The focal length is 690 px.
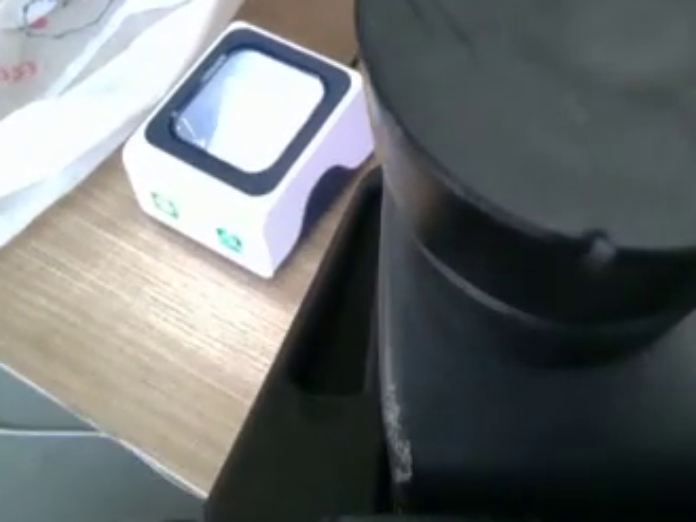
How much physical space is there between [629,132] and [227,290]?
371 millimetres

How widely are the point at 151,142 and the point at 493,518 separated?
1.156 ft

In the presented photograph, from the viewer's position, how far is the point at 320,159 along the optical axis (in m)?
0.387

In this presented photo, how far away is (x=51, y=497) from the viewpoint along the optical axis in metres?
1.052

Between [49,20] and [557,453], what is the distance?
1.797ft

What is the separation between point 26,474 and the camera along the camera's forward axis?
1.074 m

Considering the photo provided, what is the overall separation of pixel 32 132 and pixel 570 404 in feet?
1.271

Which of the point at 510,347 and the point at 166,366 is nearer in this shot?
the point at 510,347

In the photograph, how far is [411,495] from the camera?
0.070m

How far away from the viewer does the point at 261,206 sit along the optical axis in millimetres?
364

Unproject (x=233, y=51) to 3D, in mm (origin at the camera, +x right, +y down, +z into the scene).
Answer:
(-65, -122, 407)

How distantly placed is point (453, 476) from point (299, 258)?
344 mm

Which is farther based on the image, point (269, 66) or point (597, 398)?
point (269, 66)

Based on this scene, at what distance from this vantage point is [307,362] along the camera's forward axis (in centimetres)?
9.1

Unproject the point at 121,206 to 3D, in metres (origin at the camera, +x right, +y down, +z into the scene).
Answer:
(-0.133, -0.034, 0.436)

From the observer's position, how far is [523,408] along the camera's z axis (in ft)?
0.222

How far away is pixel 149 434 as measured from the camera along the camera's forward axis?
1.195 ft

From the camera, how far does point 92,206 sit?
0.438 metres

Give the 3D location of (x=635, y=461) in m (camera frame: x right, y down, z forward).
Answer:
(0.029, 0.020, 0.066)

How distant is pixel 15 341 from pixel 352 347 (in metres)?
0.350

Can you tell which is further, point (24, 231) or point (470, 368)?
point (24, 231)
